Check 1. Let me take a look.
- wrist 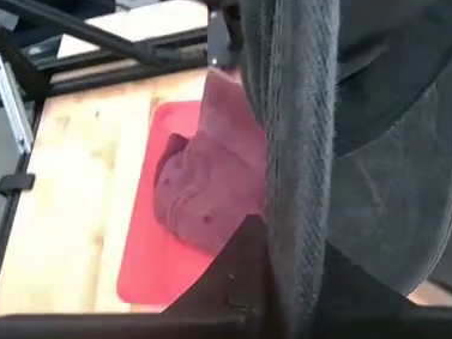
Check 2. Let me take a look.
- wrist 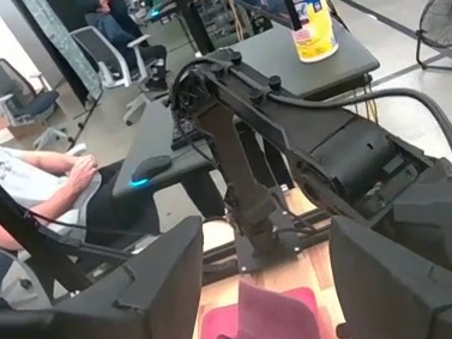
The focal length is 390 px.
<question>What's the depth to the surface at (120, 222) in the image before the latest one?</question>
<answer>Roughly 517 mm</answer>
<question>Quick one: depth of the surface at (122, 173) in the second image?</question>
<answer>Roughly 1153 mm</answer>
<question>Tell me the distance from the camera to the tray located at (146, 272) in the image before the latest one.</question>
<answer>Roughly 473 mm</answer>
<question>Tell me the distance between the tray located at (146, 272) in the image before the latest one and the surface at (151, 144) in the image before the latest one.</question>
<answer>Roughly 185 mm</answer>
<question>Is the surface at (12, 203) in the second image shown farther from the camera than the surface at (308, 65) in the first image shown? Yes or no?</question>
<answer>Yes</answer>
